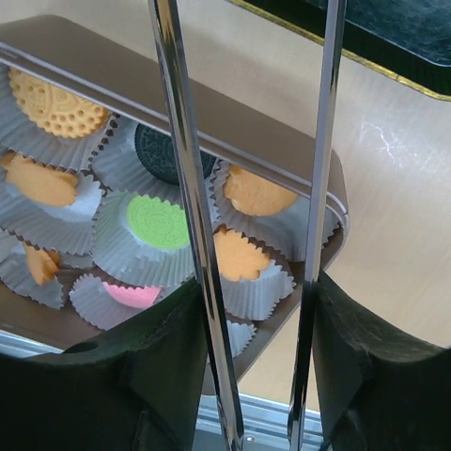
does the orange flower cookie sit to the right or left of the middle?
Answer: left
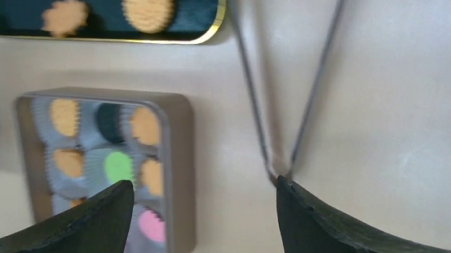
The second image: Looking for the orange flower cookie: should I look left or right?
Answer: left
